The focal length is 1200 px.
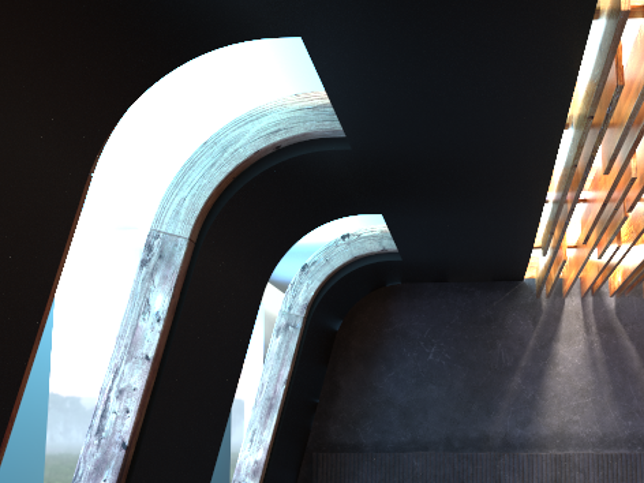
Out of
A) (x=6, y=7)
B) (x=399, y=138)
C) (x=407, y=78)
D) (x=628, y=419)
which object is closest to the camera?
(x=6, y=7)

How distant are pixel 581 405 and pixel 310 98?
529cm

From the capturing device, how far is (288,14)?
11.2 feet

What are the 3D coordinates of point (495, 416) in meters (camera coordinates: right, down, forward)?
(1.37, 1.36, 9.57)

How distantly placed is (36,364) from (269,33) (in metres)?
3.51

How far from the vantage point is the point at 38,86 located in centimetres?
309

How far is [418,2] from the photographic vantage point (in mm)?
3317

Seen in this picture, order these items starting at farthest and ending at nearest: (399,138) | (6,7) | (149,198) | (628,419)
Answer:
1. (628,419)
2. (149,198)
3. (399,138)
4. (6,7)

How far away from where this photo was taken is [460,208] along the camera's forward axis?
6396 mm

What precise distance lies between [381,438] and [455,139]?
515 cm

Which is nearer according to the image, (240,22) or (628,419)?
(240,22)

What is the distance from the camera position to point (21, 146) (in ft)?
10.3

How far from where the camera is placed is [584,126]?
421 cm

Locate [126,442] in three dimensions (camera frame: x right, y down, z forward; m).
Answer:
(-0.78, 0.79, 4.89)

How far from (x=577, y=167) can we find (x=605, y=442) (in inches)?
184

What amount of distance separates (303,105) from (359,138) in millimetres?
306

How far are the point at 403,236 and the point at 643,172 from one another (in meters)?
2.31

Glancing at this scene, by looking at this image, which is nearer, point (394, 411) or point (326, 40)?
point (326, 40)

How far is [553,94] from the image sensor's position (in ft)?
13.9

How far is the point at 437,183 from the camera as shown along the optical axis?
18.9 ft

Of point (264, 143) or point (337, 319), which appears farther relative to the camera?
point (337, 319)

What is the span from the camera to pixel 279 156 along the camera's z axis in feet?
16.7

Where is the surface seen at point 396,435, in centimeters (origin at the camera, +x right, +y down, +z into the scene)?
(59, 152, 965)
